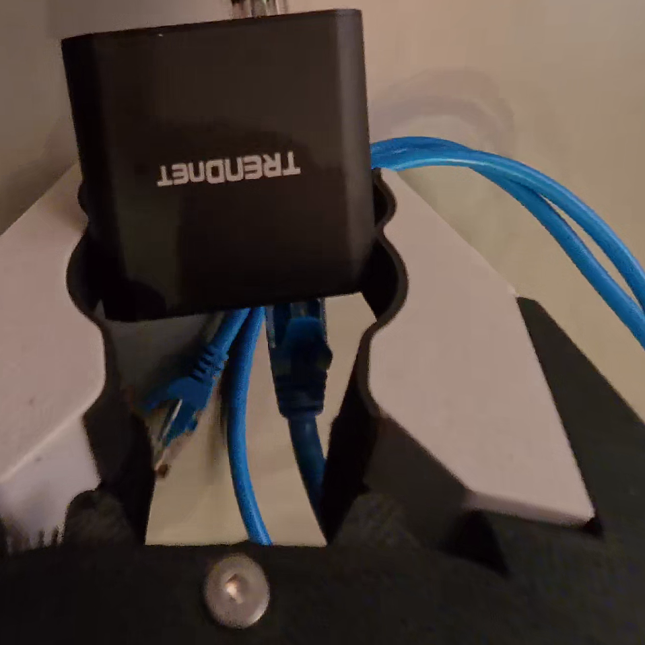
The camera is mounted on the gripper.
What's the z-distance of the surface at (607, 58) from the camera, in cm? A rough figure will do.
24 centimeters.

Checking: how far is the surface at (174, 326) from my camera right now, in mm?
166 millimeters.

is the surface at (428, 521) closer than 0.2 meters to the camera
Yes.

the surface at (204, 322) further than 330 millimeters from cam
No.

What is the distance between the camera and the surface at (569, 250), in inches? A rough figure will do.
7 inches.

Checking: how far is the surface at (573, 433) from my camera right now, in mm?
78 millimeters.

